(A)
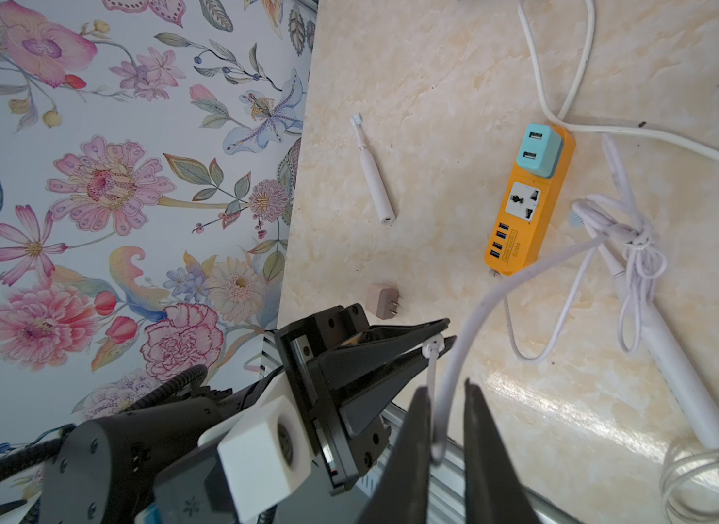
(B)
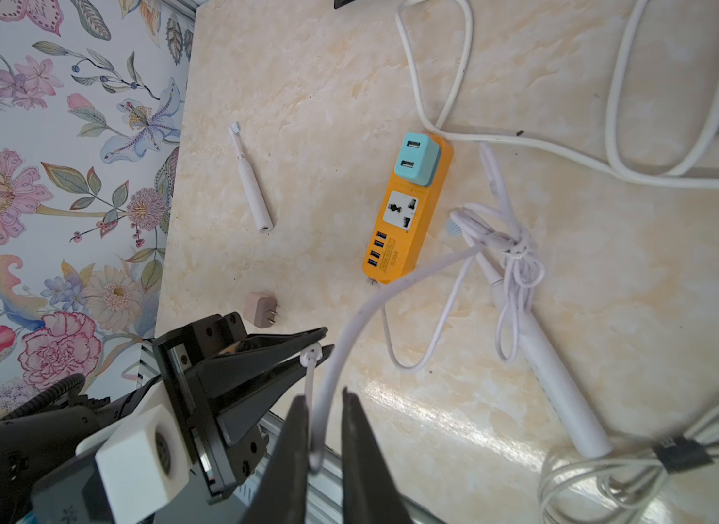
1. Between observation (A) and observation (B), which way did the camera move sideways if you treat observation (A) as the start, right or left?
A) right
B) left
A
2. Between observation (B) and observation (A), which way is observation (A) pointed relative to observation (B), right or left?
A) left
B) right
A
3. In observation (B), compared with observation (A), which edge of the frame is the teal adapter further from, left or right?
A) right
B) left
A
